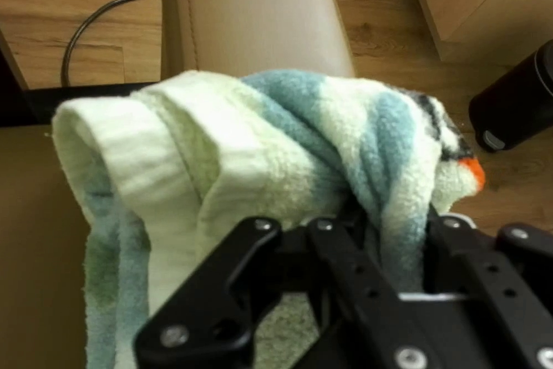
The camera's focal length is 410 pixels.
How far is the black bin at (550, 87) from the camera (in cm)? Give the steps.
True size ~ 19.1 cm
Edge pixels: (516, 66), (548, 126)
Size in pixels = sqrt((548 - 516)**2 + (126 - 66)**2) = 68 px
Distance = focal length * true size / size in pixels = 410 * 19.1 / 68 = 115.2 cm
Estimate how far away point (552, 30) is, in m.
1.304
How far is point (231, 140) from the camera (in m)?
0.139
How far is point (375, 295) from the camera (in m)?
0.091
